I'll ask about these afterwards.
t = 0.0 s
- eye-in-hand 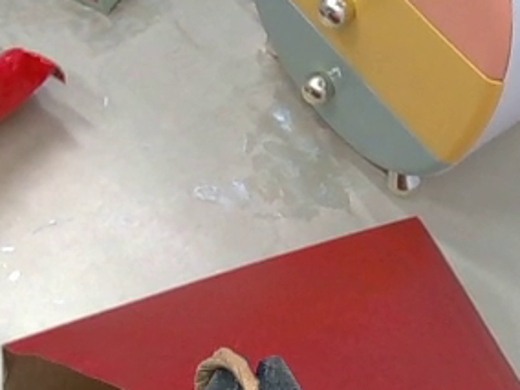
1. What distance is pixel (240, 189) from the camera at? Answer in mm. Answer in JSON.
{"result_mm": 545}
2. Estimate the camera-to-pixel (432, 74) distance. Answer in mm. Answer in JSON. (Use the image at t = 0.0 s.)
{"result_mm": 418}
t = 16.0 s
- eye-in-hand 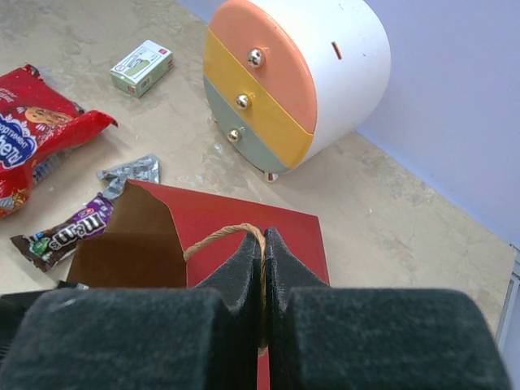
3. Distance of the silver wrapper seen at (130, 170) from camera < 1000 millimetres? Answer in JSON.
{"result": true}
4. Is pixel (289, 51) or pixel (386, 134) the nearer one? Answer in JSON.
{"result": "pixel (289, 51)"}
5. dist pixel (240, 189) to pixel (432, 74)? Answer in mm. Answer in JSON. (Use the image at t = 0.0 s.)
{"result_mm": 181}
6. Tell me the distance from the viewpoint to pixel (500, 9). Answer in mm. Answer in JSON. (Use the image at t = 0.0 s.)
{"result_mm": 361}
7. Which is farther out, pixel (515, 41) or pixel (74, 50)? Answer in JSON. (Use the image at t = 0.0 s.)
{"result": "pixel (74, 50)"}
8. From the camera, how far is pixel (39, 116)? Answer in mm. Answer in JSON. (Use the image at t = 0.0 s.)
{"result_mm": 566}
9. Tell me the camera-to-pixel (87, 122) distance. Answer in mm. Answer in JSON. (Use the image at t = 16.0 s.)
{"result_mm": 451}
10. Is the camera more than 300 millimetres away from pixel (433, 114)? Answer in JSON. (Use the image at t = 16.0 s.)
{"result": true}
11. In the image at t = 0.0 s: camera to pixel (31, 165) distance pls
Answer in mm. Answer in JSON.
{"result_mm": 545}
